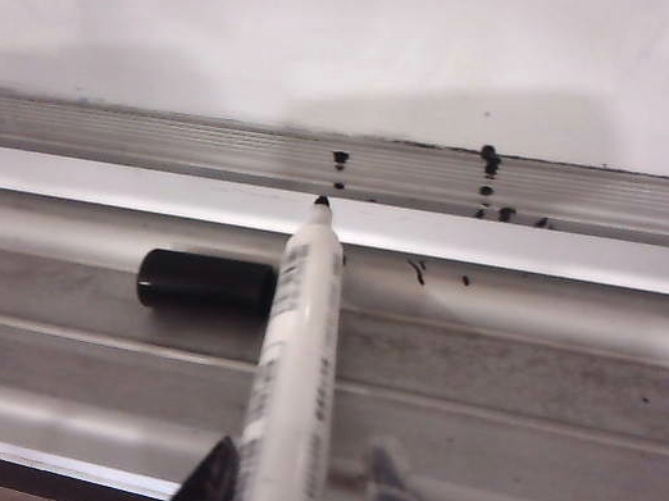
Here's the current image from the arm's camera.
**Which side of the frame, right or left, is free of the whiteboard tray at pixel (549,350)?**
Left.

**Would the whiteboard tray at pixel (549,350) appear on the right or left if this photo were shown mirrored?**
Left.

